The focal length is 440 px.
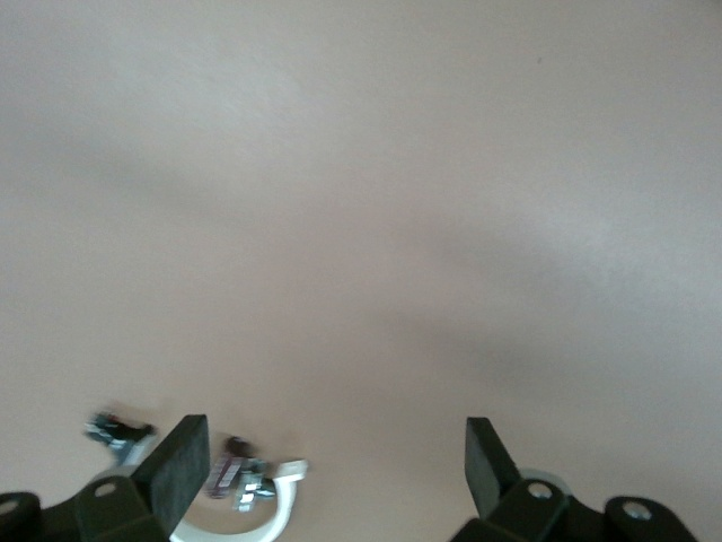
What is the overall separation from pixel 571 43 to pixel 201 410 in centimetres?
49.9

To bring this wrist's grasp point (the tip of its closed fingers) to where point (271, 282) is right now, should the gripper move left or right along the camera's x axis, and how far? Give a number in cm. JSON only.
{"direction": "left", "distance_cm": 8.1}

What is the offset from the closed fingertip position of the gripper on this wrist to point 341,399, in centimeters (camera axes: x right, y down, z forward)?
(-1.4, 6.7, 29.3)

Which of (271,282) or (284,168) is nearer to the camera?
(284,168)

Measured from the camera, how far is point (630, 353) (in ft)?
1.435

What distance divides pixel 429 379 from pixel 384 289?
10.7cm

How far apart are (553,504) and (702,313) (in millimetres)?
433

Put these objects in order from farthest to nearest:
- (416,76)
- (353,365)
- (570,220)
1. (353,365)
2. (570,220)
3. (416,76)

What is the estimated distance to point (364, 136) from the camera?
1.287 ft

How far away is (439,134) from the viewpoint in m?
0.390

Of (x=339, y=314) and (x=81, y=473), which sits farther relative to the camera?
(x=81, y=473)

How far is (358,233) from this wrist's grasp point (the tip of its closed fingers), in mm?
270

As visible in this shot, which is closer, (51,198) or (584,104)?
(584,104)

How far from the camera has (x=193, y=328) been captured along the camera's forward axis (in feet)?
1.451

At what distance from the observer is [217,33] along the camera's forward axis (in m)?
0.374

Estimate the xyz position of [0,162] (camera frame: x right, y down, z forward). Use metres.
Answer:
(-0.340, -0.106, 0.406)

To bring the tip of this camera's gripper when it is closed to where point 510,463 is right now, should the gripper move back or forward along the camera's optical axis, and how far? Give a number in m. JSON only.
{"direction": "back", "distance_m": 0.043}

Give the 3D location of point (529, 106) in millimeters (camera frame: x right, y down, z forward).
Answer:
(145, -149, 382)

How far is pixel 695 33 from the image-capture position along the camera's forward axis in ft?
1.196

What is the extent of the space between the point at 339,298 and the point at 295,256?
5.9 centimetres

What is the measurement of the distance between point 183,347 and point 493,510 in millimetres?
408

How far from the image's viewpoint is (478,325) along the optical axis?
0.434m

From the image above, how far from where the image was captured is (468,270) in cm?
42.0

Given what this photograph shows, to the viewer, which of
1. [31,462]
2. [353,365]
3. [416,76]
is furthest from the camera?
[31,462]

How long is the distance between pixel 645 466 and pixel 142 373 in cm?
54.7

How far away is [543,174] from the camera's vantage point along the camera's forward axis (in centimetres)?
39.6

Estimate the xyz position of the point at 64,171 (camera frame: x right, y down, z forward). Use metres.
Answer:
(-0.281, -0.098, 0.407)
